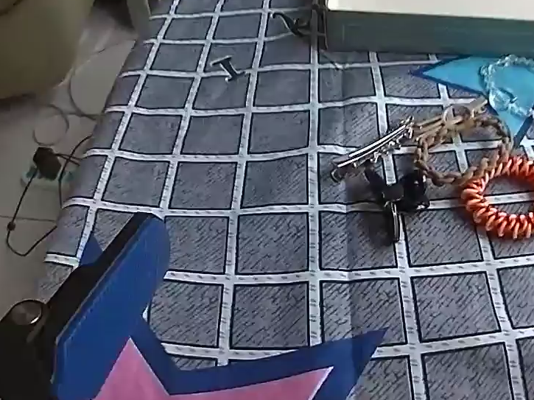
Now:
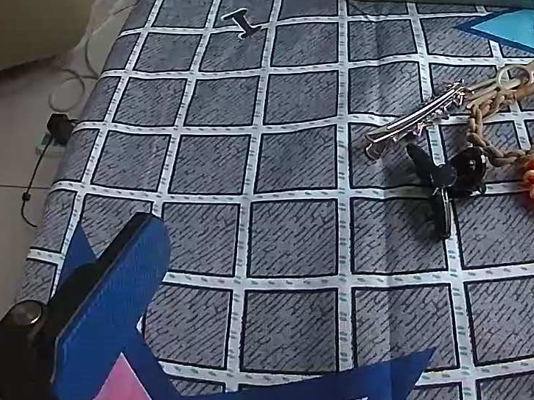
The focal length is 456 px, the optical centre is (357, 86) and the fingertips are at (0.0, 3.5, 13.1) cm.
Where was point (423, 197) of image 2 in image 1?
[377, 211]
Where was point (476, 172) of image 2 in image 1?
[419, 190]
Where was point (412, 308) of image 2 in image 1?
[368, 296]
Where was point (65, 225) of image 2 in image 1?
[79, 234]
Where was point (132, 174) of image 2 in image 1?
[137, 193]
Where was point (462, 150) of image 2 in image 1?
[408, 173]
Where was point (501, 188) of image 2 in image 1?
[443, 203]
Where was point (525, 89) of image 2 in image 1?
[466, 124]
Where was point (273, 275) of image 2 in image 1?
[256, 272]
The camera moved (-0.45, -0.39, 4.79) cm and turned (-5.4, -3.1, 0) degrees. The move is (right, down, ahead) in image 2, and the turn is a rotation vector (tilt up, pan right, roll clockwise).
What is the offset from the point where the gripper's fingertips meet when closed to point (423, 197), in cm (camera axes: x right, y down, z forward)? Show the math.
In image 1: (377, 211)
Lens distortion: small
With the camera's turn undone = (377, 211) rotated by (5.4, 3.1, 0) degrees = (401, 166)
Shift in y = 166 - 197 = -31 px
Pixels from centre = 166 - 86 = 80 px
Depth = (focal length * move down - pixels from centre * move ahead) / shift = (456 * (-0.39) - 80 * 4.79) / (-31) = (-177.84 - 383.2) / (-31) = -561.04 / (-31) = 18.1 cm
Right of the camera ≈ 2.7 cm
Down from the camera ≈ 4.6 cm
Offset = (right, down, depth) - fingertips = (2.7, 4.6, 18.1) - (0.0, 3.5, 13.1) = (2.7, 1.1, 5.0) cm
Would closing now pinch that exact spot? no
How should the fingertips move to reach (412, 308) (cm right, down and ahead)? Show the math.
In image 1: (368, 296)
Lens distortion: significant, but it mostly cancels in the depth
With the camera's turn undone = (368, 296) rotated by (5.4, 3.1, 0) degrees = (392, 246)
Shift in y = 246 - 308 = -62 px
Pixels from centre = 246 - 86 = 160 px
Depth = (focal length * move down - pixels from centre * move ahead) / shift = (456 * (-0.39) - 160 * 4.79) / (-62) = (-177.84 - 766.4) / (-62) = -944.24 / (-62) = 15.2 cm
Right of the camera ≈ 2.0 cm
Down from the camera ≈ 8.1 cm
Offset = (right, down, depth) - fingertips = (2.0, 8.1, 15.2) - (0.0, 3.5, 13.1) = (2.0, 4.6, 2.1) cm
Would closing now pinch that exact spot? no
